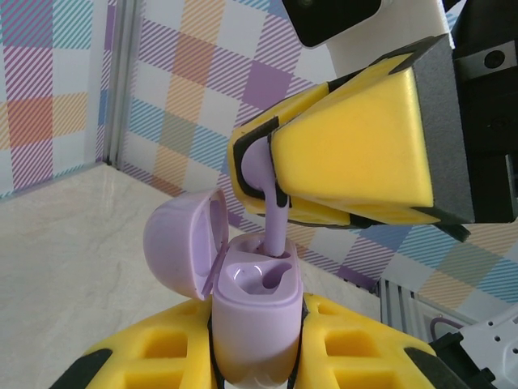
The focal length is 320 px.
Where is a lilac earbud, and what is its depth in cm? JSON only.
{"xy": [257, 172], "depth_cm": 8.2}
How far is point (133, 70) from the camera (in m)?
0.736
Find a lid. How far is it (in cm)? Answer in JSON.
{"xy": [186, 231], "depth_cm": 6.8}
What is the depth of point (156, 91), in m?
0.744
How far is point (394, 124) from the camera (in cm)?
7.5
